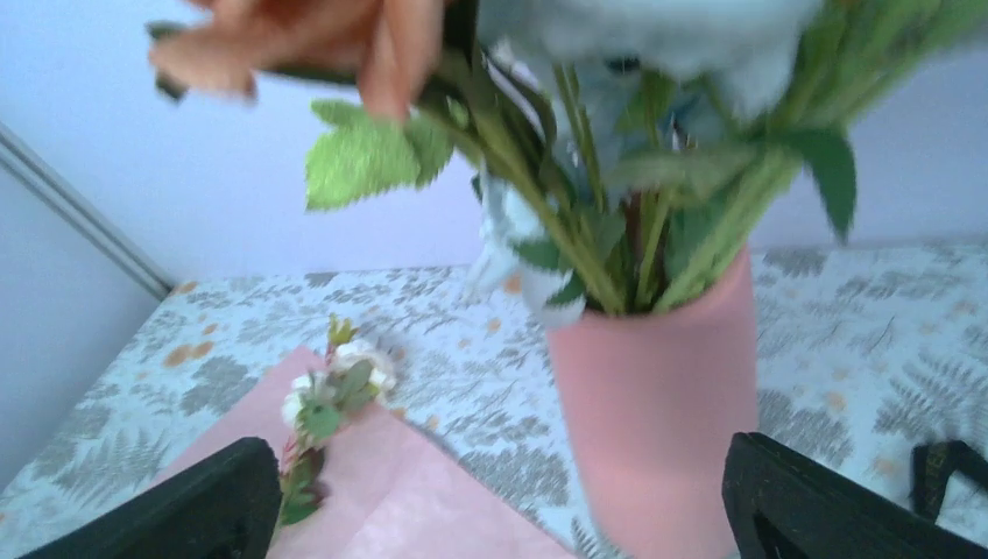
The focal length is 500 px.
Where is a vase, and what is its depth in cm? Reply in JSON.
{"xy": [653, 372], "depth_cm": 19.9}
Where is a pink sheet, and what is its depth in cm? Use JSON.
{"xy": [406, 509], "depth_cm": 44.4}
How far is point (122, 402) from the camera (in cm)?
66.7
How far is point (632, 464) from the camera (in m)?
0.259
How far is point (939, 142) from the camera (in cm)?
42.1
